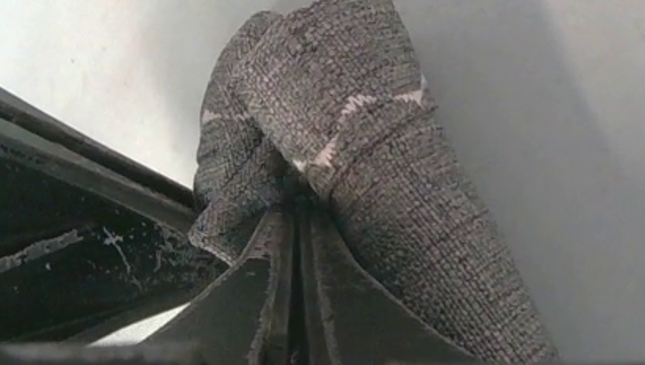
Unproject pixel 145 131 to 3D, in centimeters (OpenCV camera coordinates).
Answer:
(-5.8, -1.7, 22.0)

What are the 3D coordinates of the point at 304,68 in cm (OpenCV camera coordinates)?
(-0.4, -2.2, 12.9)

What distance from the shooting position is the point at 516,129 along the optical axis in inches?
5.05

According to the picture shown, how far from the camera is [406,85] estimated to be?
0.127 metres

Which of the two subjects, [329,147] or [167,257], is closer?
[329,147]

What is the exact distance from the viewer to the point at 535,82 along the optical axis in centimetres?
12.5

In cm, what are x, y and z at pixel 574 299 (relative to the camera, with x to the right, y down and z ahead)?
(4.4, 2.0, 12.2)

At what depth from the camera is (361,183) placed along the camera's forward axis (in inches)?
4.91

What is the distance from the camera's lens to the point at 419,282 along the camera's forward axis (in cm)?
12.2

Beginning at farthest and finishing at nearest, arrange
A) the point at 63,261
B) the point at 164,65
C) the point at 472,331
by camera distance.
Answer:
the point at 164,65 > the point at 63,261 > the point at 472,331

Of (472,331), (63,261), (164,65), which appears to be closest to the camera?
(472,331)

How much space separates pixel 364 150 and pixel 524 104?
31 millimetres

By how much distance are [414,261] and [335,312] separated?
0.038 m

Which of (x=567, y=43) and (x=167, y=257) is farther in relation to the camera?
(x=167, y=257)

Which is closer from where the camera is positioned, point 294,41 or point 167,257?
point 294,41

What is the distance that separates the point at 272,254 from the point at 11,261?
0.199ft

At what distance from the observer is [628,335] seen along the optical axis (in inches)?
4.54

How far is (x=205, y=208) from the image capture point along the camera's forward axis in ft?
0.472

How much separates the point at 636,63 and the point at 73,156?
0.106 meters

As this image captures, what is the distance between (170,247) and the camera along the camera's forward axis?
0.492 ft

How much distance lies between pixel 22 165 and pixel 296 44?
0.059m

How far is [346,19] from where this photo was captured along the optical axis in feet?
0.427
